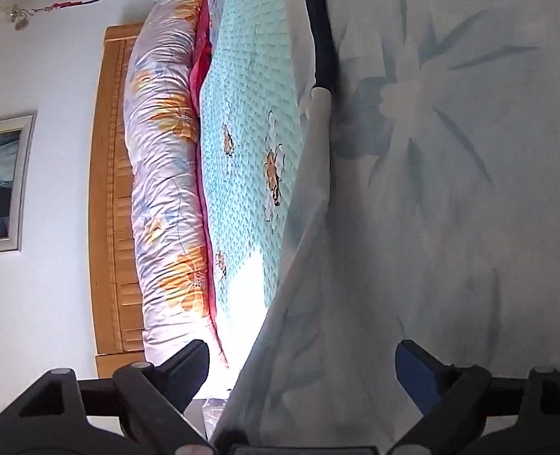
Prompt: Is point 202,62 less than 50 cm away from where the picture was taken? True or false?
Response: false

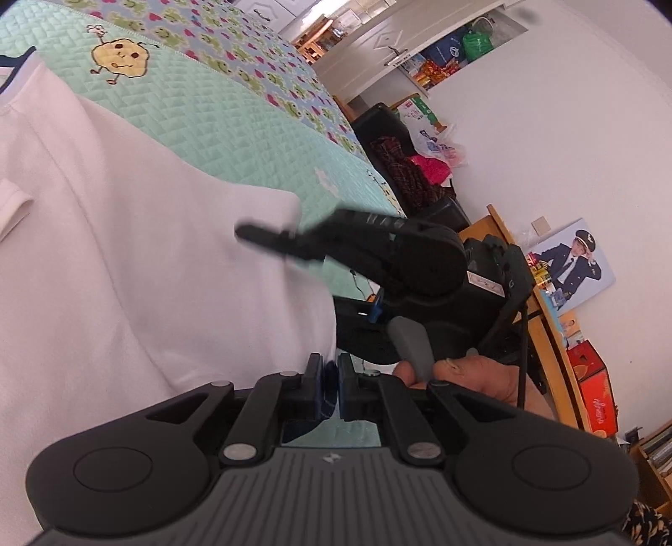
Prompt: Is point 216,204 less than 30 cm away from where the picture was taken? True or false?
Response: true

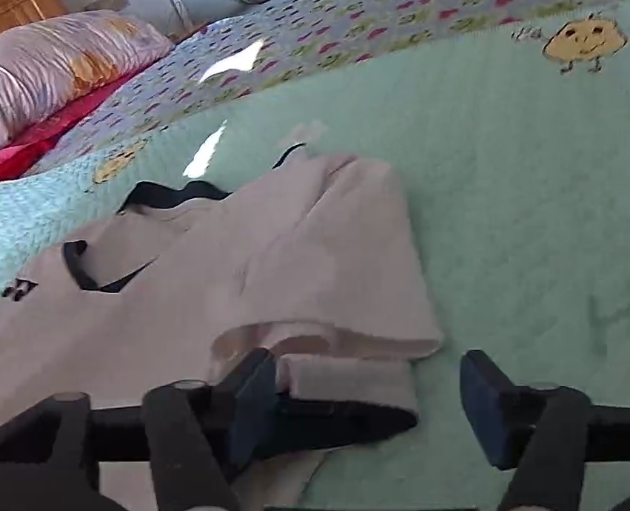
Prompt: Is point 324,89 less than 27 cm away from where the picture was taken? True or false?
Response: false

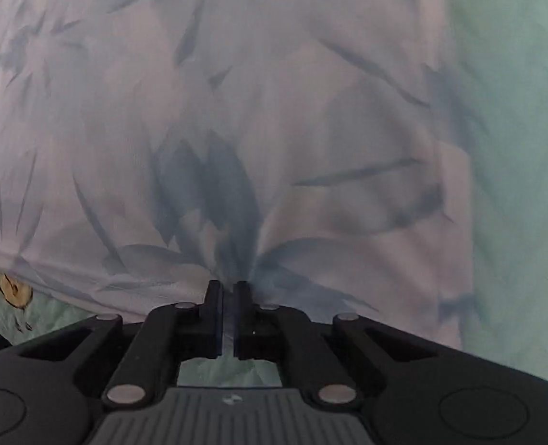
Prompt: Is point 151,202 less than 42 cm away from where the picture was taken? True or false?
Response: true

